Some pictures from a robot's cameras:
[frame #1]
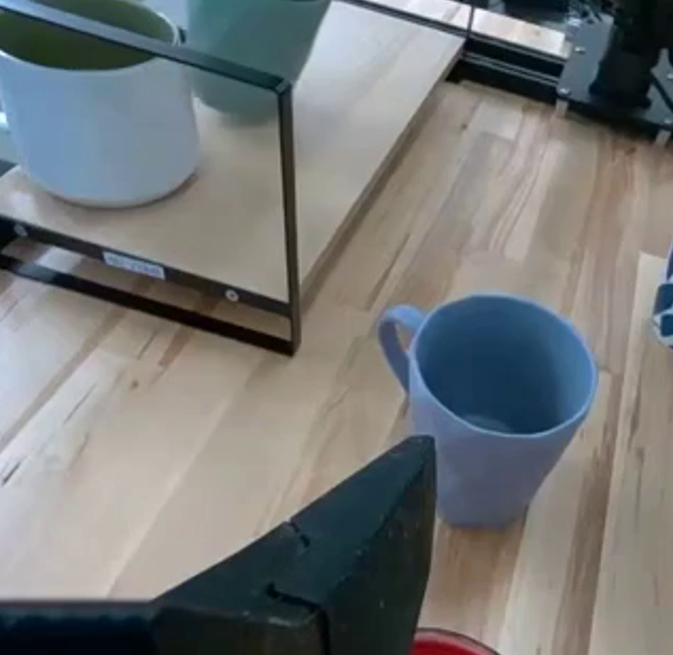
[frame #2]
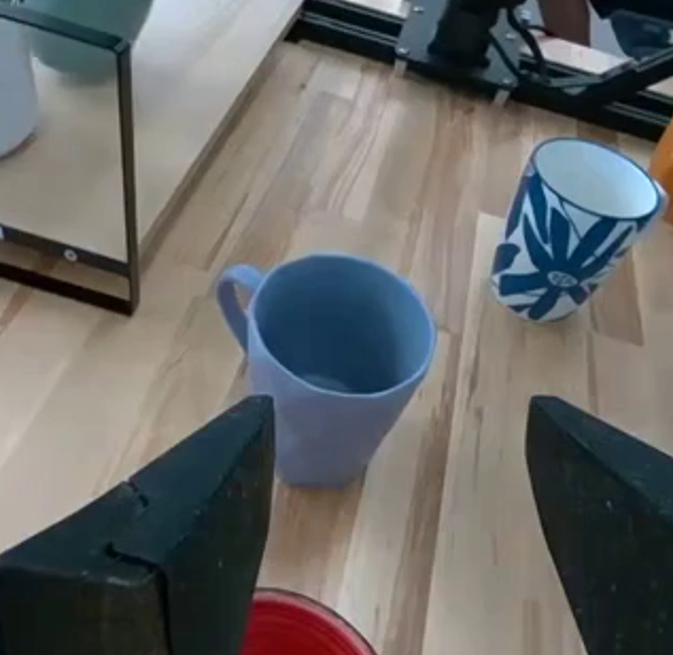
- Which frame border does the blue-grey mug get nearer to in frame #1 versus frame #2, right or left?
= right
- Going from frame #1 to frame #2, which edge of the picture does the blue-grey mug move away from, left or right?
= right
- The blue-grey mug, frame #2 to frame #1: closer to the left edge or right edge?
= right edge
